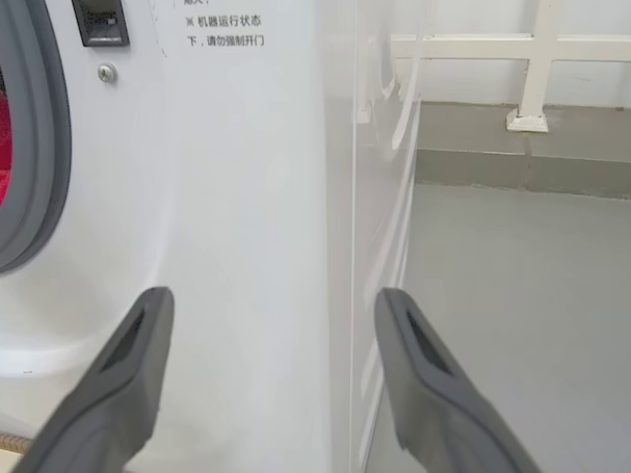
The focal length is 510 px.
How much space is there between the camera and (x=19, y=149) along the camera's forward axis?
25.4cm

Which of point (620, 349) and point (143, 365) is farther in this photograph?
point (620, 349)

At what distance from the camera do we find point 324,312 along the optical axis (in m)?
0.24

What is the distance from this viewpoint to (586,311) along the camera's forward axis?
2.452 ft

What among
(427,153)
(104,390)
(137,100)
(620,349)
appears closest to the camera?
(104,390)

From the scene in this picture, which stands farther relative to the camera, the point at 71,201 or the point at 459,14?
the point at 459,14

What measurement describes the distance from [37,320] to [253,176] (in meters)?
0.23

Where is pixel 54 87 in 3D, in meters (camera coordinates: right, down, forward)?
(-0.125, -0.072, 0.234)

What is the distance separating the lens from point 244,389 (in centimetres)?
28.9

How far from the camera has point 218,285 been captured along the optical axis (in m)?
0.25

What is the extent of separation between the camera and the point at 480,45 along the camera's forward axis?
1.07 m

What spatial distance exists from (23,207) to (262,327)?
0.512 feet

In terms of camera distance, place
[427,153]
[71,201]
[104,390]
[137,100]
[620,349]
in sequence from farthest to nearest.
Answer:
[427,153], [620,349], [71,201], [137,100], [104,390]

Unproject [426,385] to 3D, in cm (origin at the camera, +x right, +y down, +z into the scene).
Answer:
(1.7, 2.4, 8.2)

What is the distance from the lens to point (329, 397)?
27.8 centimetres

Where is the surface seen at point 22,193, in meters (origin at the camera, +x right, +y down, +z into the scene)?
(-0.166, -0.025, 0.272)

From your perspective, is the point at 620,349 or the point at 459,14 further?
the point at 459,14

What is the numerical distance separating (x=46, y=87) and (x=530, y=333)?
2.192 ft

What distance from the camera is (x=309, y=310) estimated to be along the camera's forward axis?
24.2cm

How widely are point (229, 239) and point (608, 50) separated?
3.408 feet

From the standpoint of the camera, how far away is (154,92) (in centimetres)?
21.8

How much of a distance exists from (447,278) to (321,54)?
2.229 ft

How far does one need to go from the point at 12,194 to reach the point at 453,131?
977 mm
